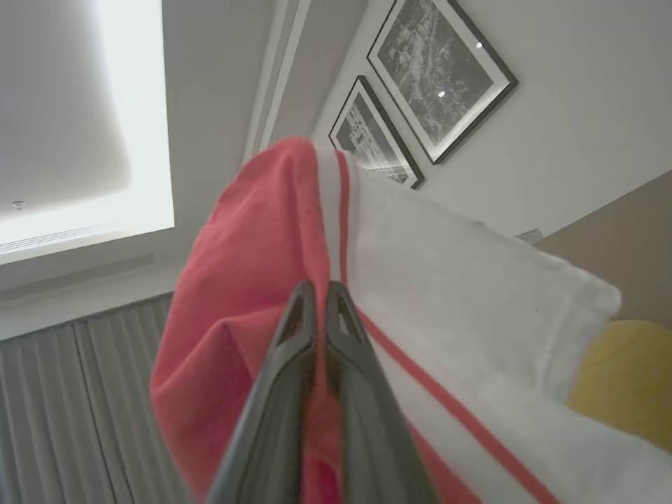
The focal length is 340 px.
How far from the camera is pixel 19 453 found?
8.155 ft

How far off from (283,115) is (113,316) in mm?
2700

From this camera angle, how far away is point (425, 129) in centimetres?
142.9

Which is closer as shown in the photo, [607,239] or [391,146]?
[607,239]

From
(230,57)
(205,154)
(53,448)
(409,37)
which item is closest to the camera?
(409,37)

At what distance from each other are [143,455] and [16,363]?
1.394 metres

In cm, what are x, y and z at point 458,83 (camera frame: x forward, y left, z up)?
(126.8, -44.2, 60.7)

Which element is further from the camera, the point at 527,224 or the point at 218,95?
the point at 218,95

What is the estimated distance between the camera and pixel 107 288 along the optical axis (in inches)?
127.78

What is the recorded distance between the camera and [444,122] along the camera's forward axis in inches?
53.15

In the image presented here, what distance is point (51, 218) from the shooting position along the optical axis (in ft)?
7.457

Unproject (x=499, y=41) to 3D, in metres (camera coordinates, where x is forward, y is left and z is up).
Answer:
(1.134, -0.527, 0.679)

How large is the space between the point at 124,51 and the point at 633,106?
1971 mm

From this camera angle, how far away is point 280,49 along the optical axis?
1737 mm

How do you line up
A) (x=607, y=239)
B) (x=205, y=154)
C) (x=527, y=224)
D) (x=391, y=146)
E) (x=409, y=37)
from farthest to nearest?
(x=205, y=154), (x=391, y=146), (x=409, y=37), (x=527, y=224), (x=607, y=239)

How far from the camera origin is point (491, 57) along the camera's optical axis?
3.779 feet

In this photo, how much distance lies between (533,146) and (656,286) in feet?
1.870

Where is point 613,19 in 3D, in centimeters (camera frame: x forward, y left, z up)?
(87.8, -70.3, 58.9)

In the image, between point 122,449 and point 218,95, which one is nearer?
point 218,95

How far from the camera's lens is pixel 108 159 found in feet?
6.727

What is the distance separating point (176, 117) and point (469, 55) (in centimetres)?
155.9

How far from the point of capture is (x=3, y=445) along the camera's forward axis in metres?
2.471

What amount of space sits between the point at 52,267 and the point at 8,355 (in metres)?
0.960
